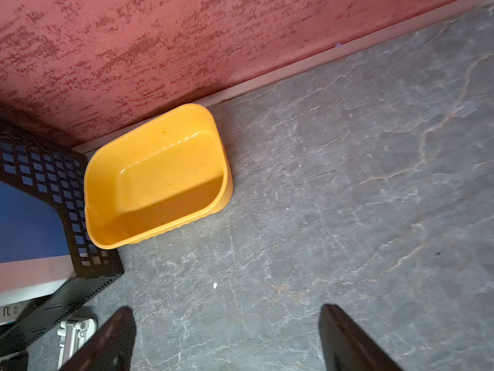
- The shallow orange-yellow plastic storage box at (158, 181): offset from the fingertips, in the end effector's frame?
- Left 5.0 inches; down 4.0 inches; forward 12.8 inches.
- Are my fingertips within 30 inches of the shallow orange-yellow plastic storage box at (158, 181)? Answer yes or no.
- Yes.
